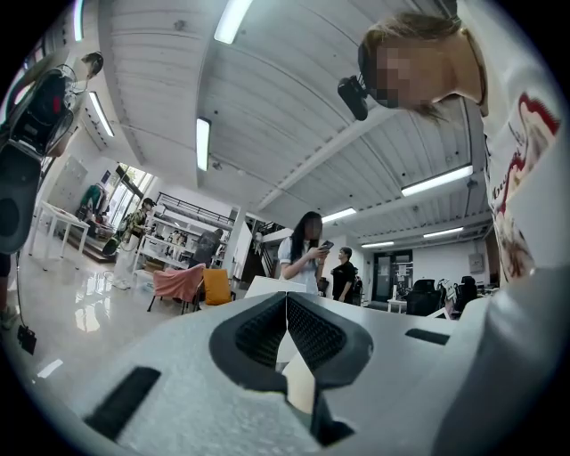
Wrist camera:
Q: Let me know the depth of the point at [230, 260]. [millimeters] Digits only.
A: 3299
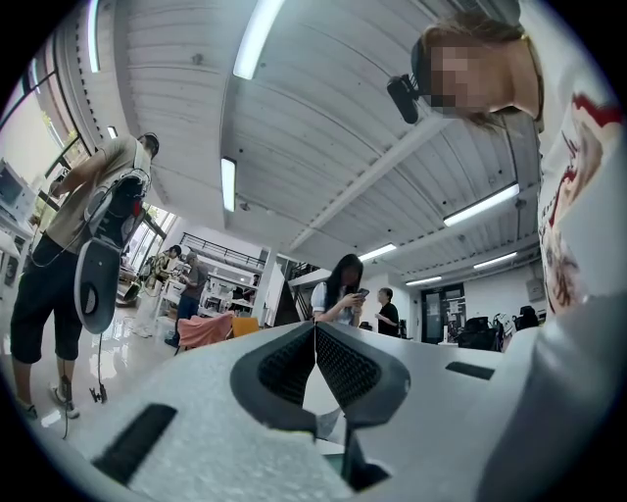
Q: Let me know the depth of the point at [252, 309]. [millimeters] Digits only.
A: 3158
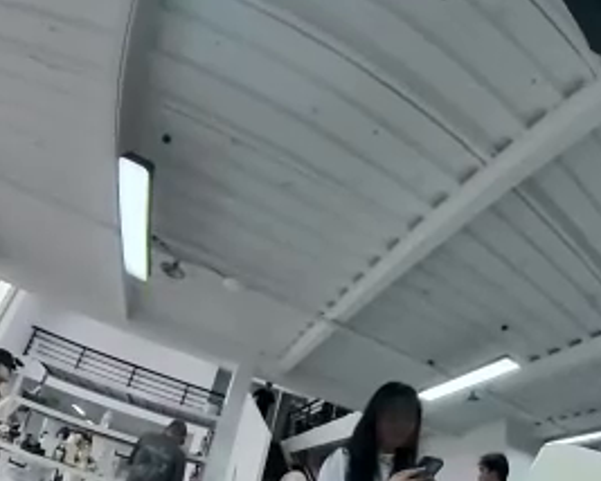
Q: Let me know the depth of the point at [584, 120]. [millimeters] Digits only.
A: 1286
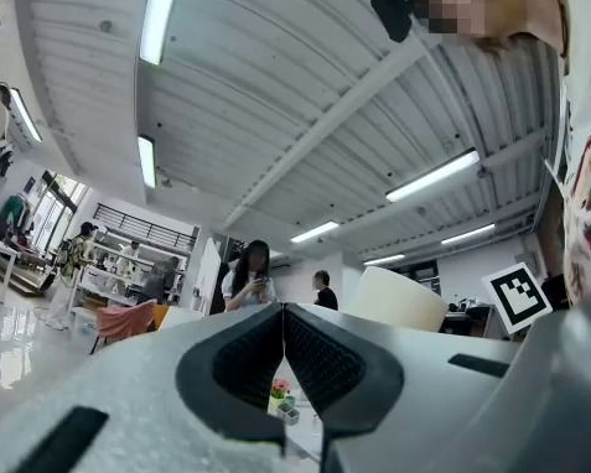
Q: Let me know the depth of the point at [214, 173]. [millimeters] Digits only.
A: 2746
